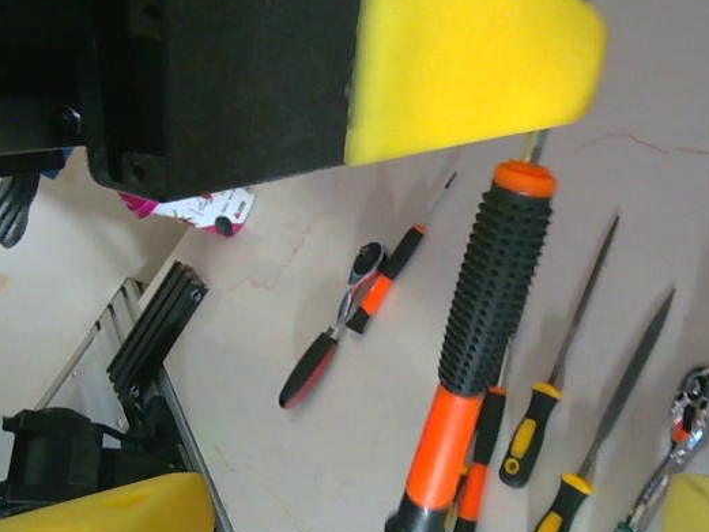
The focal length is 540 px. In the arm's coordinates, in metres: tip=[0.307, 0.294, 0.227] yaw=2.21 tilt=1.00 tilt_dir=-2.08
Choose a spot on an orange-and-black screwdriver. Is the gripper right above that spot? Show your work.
Orange-and-black screwdriver: at (494, 324)
Going straight down, the gripper lands at: (671, 527)
Gap right in the image: about 0.014 m (as if seen from straight overhead; perspective puts the point's pixel left of the landing spot)
Gap up in the image: about 0.029 m
Image right, in the arm's axes = (cos(yaw), sin(yaw)) = (cos(2.21), sin(2.21)) = (-0.597, 0.803)
Image up, in the arm's axes = (-sin(yaw), cos(yaw)) = (-0.803, -0.597)
Move = gap right * image right + gap up * image up = 0.014 * (-0.597, 0.803) + 0.029 * (-0.803, -0.597) = (-0.032, -0.006) m
Goal = tip + move = (0.307, 0.294) + (-0.032, -0.006) = (0.275, 0.288) m
Distance to move = sqrt((-0.032)^2 + (-0.006)^2) = 0.033 m
Lined up (within 0.02 m)? 0.033 >= 0.02, so no
